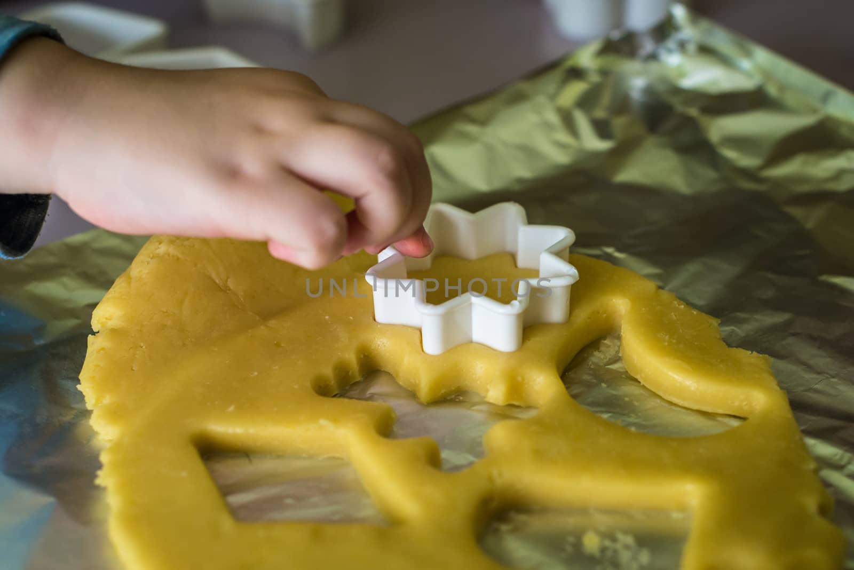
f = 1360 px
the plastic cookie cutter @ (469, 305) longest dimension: 2 inches
